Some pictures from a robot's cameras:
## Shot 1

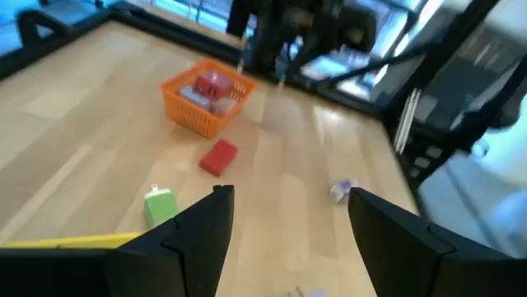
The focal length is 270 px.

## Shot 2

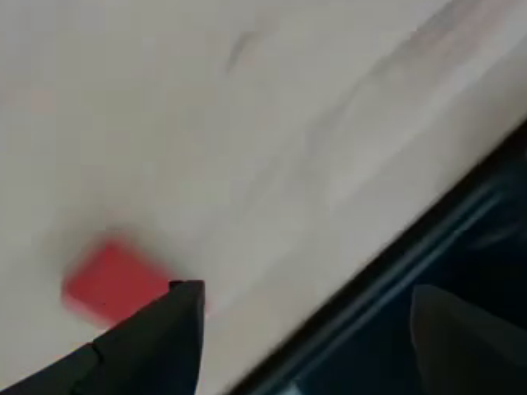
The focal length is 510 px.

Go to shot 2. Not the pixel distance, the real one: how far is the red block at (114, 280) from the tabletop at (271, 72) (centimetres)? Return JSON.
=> {"value_cm": 12.7}
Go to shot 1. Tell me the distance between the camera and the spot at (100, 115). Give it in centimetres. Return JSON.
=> {"value_cm": 39.9}
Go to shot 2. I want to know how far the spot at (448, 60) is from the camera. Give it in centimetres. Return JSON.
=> {"value_cm": 28.4}
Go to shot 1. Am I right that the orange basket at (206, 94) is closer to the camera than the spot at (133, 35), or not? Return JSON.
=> {"value": true}
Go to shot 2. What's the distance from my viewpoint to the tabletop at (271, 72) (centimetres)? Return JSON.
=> {"value_cm": 24.5}
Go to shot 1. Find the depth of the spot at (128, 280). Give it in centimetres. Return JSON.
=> {"value_cm": 4.0}
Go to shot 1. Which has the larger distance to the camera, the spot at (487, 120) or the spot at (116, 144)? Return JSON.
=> {"value": "spot at (487, 120)"}
